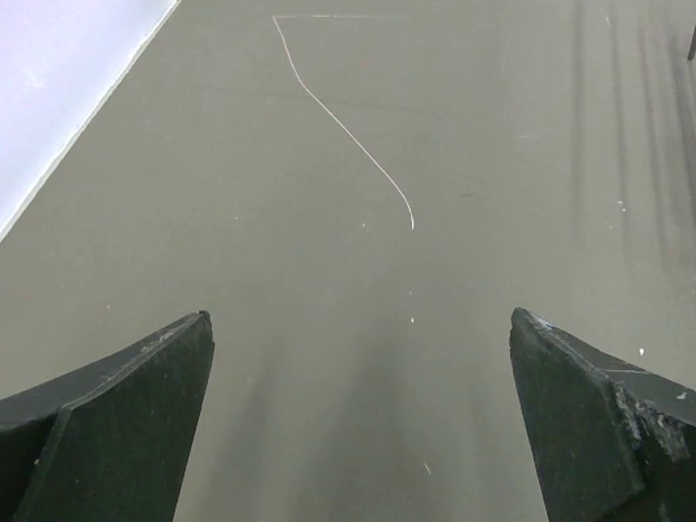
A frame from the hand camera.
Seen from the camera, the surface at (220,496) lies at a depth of 0.211 m.
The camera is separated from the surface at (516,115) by 0.325 m.
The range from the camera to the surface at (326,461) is 0.215 m.
